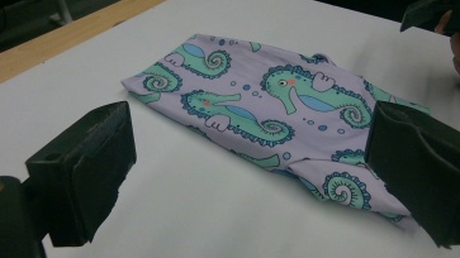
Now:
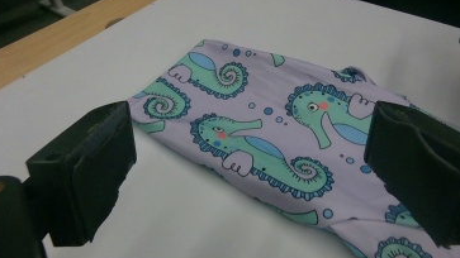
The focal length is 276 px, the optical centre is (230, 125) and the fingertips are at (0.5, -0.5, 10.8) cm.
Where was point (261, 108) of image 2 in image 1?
[241, 85]
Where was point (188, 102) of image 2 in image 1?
[180, 81]
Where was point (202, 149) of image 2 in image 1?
[189, 113]
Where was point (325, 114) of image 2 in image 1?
[292, 88]
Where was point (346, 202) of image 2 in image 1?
[302, 148]
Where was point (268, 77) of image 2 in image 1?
[247, 61]
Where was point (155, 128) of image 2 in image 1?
[152, 98]
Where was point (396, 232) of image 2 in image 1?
[339, 168]
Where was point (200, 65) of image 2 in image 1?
[192, 53]
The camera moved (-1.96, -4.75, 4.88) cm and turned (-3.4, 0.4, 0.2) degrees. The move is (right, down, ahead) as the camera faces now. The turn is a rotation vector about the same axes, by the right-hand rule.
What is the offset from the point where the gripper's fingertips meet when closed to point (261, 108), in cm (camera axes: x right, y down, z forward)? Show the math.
Same point in image 1: (241, 85)
Lens distortion: small
With the camera's turn undone = (241, 85) rotated by (3.4, -0.4, -0.2) degrees = (239, 68)
Shift in y = 68 - 108 = -40 px
Pixels from centre = 68 - 125 = -57 px
Depth = (focal length * move down - pixels from centre * move ahead) / shift = (276 * (-4.75) - (-57) * 4.88) / (-40) = (-1311 - (-278.16)) / (-40) = -1032.84 / (-40) = 25.8 cm
Right of the camera = (x - centre x) * depth / focal length = (261 - 230) * 25.8 / 276 = 2.9 cm
Down from the camera = (y - centre y) * depth / focal length = (108 - 125) * 25.8 / 276 = -1.6 cm
From the fingertips = (right, down, depth) - fingertips = (2.9, -1.6, 25.8) - (0.5, -0.5, 10.8) = (2.4, -1.1, 15.0) cm
Would the fingertips close on that exact spot? no
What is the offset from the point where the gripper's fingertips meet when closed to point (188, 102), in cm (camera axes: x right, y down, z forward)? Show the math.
Same point in image 1: (180, 81)
Lens distortion: small
With the camera's turn undone = (180, 81) rotated by (3.4, -0.4, -0.2) degrees = (177, 64)
Shift in y = 64 - 102 = -38 px
Pixels from centre = 64 - 125 = -61 px
Depth = (focal length * move down - pixels from centre * move ahead) / shift = (276 * (-4.75) - (-61) * 4.88) / (-38) = (-1311 - (-297.68)) / (-38) = -1013.32 / (-38) = 26.7 cm
Right of the camera = (x - centre x) * depth / focal length = (188 - 230) * 26.7 / 276 = -4.1 cm
Down from the camera = (y - centre y) * depth / focal length = (102 - 125) * 26.7 / 276 = -2.2 cm
From the fingertips = (right, down, depth) - fingertips = (-4.1, -2.2, 26.7) - (0.5, -0.5, 10.8) = (-4.6, -1.7, 15.9) cm
Would the fingertips close on that exact spot? no
